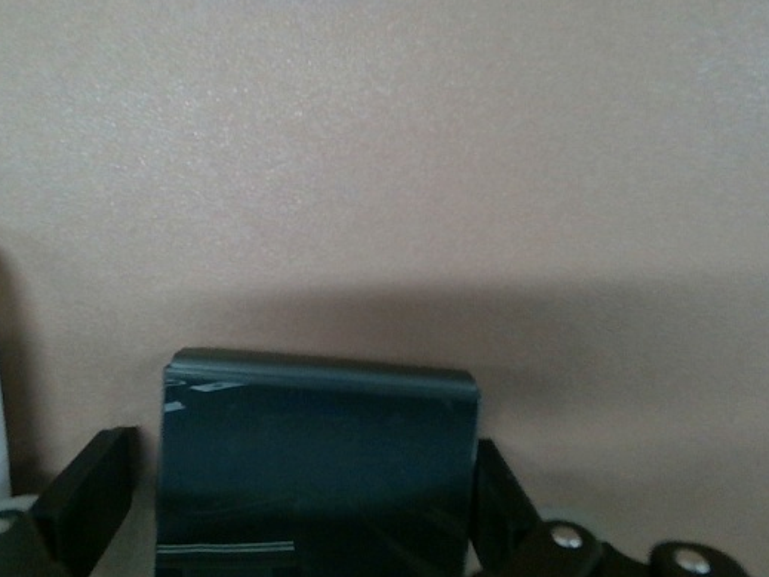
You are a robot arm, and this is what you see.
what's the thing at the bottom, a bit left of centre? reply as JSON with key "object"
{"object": "glossy dark rectangular item with a rounded top edge"}
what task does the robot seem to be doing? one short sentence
It seems to be gripping or about to grip a dark, shiny item over a plain beige surface.
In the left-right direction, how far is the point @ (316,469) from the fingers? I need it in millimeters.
5 to the right
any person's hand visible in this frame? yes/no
no, no hand in view
